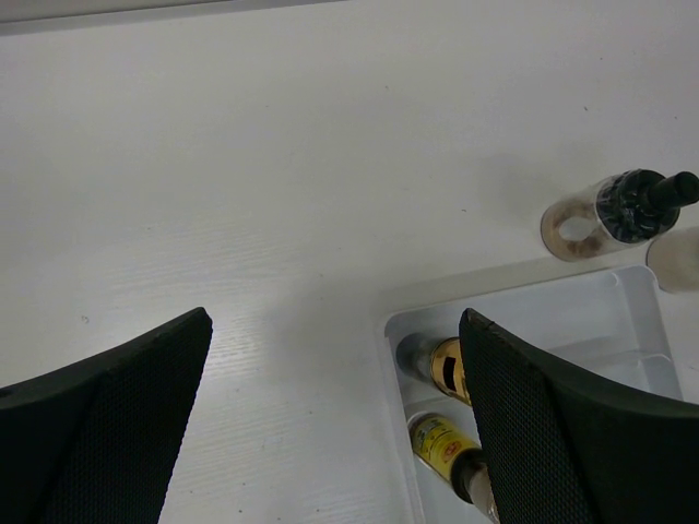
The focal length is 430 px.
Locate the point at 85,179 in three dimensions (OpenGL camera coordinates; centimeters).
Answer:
(-24.5, 8.0, -39.5)

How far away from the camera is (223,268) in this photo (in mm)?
398

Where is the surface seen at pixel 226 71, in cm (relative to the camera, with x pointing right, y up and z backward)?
(-12.2, 19.4, -42.4)

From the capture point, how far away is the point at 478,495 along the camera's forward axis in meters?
0.26

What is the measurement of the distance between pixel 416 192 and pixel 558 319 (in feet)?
0.63

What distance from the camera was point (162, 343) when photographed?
112 millimetres

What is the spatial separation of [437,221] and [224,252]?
0.21 m

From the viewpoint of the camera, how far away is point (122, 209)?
0.40m

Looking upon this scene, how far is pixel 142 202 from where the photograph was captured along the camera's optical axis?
398 millimetres

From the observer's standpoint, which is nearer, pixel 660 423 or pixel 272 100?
pixel 660 423

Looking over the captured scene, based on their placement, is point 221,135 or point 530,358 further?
point 221,135

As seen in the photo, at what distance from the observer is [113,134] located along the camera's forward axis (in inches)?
15.88

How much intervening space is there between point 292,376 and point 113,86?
326 millimetres

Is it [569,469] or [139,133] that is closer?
[569,469]

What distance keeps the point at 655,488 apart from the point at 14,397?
3.91 inches

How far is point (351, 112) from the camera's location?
43.3 cm

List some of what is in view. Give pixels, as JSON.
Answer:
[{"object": "clear jar", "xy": [580, 225]}]

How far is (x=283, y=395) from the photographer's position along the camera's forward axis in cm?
38.9
